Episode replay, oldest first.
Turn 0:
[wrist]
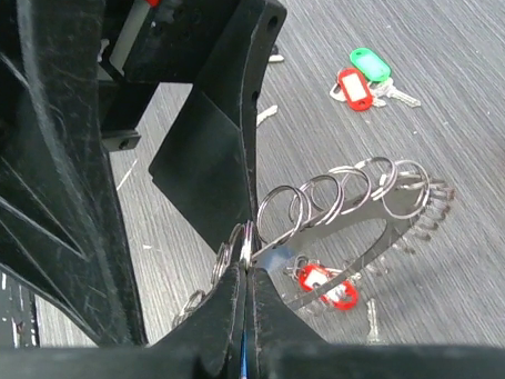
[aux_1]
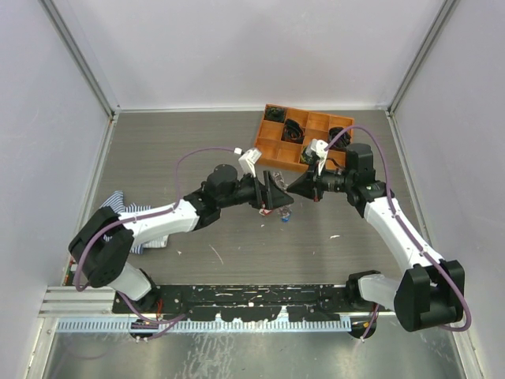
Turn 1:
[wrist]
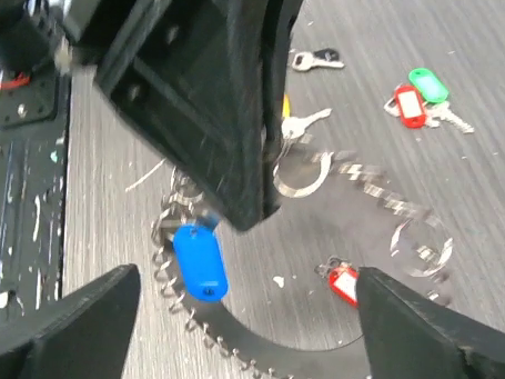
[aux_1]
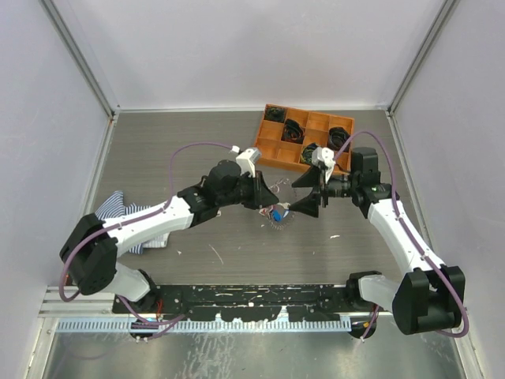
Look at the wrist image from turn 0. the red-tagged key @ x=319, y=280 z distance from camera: 34 cm
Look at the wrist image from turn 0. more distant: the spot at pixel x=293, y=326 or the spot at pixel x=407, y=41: The spot at pixel x=407, y=41
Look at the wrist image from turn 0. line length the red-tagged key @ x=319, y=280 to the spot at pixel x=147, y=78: 22 cm
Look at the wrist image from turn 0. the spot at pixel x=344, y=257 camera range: 35 cm
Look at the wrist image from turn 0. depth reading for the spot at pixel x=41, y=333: 37 cm
